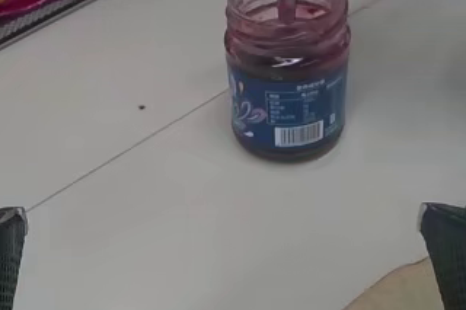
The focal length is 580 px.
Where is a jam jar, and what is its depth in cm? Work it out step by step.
Location: (286, 66)
Edge pixels: (227, 68), (346, 63)
Size in pixels = sqrt((346 - 227)^2 + (68 - 63)^2) = 119 px
Actual size: about 5.3 cm
Distance = focal length * actual size / size in pixels = 580 * 5.3 / 119 = 25.8 cm
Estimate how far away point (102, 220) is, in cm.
28.4
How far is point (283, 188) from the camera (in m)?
0.28
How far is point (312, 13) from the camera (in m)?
0.25
